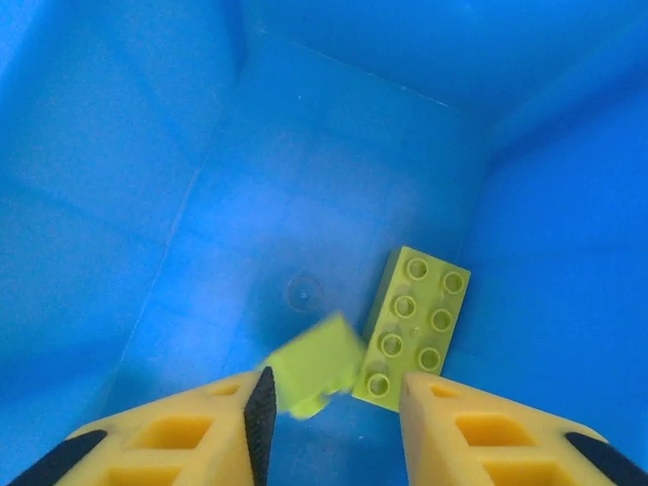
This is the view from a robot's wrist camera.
breadth of the lime green brick at (421, 291):
3.4 cm.
length of the lime green brick at (421, 291):
6.3 cm.
the lime green brick at (421, 291) depth value:
16.3 cm.
